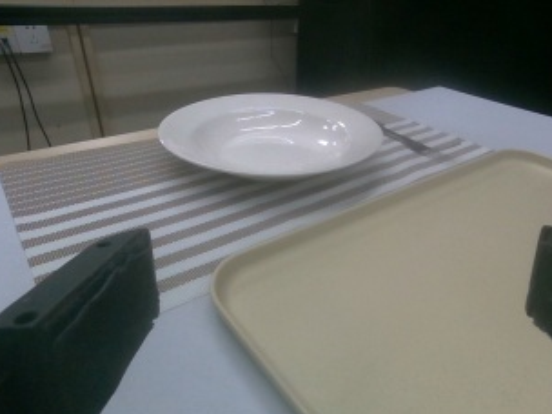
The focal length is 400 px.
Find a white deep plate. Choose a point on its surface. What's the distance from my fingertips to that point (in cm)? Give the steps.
Where the fingertips would meet: pixel (335, 244), depth ≈ 11.4 cm
White deep plate: pixel (269, 133), depth ≈ 43.7 cm
Ahead = object depth − fingertip depth = 43.7 − 11.4 = 32.3 cm
Right of the fingertips ≈ -4.5 cm
Down from the fingertips ≈ -10.1 cm
Distance = √(ahead² + right² + down²) = √(32.3² + (-4.5)² + (-10.1)²) = 34.1 cm
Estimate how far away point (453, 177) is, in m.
0.369
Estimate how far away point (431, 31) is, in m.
1.135
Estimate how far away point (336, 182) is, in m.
0.362
